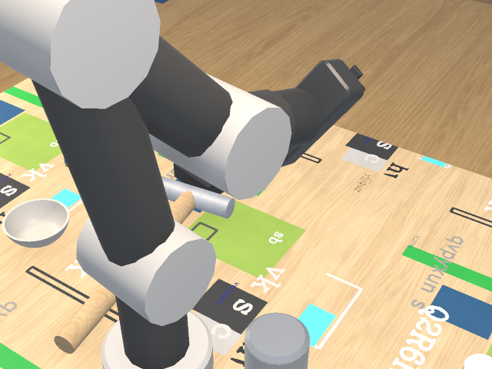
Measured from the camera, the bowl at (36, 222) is 34 inches away.
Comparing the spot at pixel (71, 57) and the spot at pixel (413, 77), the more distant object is the spot at pixel (413, 77).
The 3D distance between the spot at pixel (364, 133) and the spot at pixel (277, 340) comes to 71 inches.
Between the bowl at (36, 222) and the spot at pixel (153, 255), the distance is 14 inches.
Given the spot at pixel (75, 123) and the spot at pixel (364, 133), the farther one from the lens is the spot at pixel (364, 133).
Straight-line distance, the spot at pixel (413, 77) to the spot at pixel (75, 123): 90 inches.
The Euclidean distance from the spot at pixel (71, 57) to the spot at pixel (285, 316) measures 11 inches.
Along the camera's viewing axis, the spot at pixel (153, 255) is 22 inches out.
